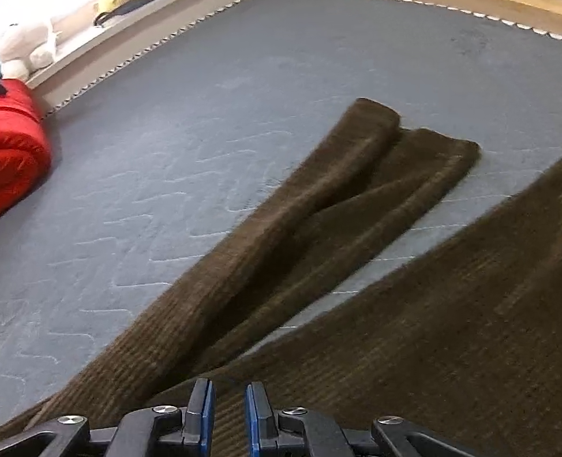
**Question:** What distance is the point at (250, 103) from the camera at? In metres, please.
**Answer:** It's roughly 0.665 m from the lens.

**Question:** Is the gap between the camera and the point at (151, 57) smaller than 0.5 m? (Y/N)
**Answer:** N.

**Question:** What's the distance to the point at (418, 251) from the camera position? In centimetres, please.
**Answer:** It's about 34.6 cm away.

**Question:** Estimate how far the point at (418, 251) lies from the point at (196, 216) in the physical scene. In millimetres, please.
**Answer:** Around 258 mm.

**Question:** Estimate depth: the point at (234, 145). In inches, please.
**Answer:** 22.9 in from the camera.

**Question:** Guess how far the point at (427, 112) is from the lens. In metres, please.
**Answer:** Looks like 0.487 m.

